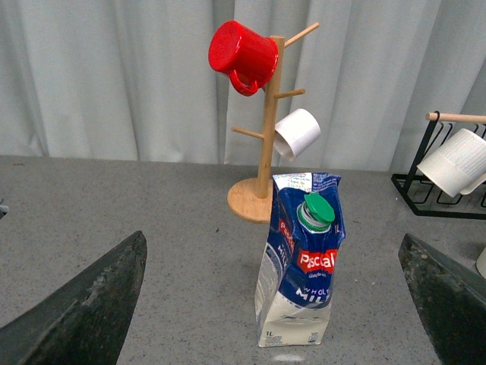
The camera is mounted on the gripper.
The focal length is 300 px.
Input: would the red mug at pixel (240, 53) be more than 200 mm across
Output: No
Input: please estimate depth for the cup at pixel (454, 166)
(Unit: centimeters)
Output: The depth is 50.9 cm.
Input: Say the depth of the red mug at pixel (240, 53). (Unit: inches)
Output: 14.7 in or so.
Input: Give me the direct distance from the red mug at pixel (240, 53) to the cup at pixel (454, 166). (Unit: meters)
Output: About 0.407 m, straight-line.
